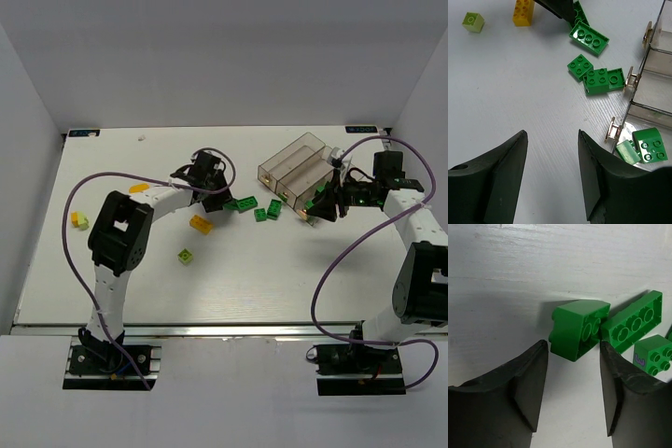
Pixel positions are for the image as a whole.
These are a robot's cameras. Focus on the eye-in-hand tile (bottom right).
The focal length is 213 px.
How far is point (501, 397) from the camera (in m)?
0.070
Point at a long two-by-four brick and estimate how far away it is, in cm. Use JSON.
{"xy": [633, 322], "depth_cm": 16.7}
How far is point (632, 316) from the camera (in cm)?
16.8
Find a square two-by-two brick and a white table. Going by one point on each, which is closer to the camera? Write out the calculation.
Square two-by-two brick: at (653, 354), depth ≈ 19.5 cm
White table: at (493, 238), depth ≈ 11.7 cm
Comparison: 11.7 < 19.5
Answer: white table
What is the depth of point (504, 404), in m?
0.073
